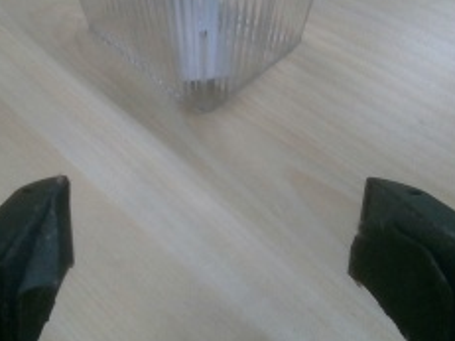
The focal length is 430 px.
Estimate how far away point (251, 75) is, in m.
0.218
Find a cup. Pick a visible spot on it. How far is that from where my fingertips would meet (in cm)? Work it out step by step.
Where the fingertips would meet: at (208, 206), depth ≈ 11.2 cm
Cup: at (197, 4), depth ≈ 15.7 cm
Ahead = object depth − fingertip depth = 15.7 − 11.2 = 4.5 cm
Right of the fingertips ≈ 0.0 cm
Down from the fingertips ≈ -7.1 cm
Straight-line distance = √(ahead² + right² + down²) = √(4.5² + 0.0² + (-7.1)²) = 8.4 cm
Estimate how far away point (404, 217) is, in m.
0.082
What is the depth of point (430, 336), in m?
0.075
